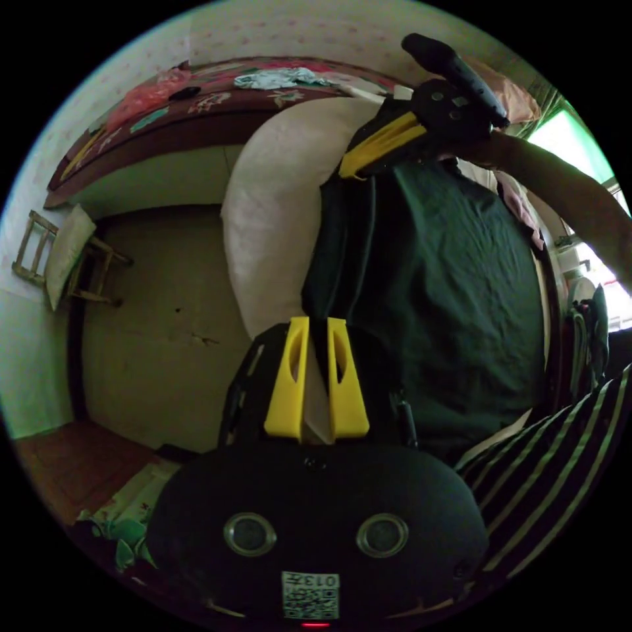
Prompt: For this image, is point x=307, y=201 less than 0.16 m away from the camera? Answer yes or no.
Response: No

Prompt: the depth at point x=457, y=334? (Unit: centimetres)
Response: 21.6 cm

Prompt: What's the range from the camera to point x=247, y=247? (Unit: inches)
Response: 7.4 in

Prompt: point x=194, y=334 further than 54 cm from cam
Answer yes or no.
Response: Yes

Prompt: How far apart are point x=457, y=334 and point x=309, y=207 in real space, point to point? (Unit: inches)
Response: 10.4 in

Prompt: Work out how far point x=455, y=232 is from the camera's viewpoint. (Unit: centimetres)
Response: 26.1 cm

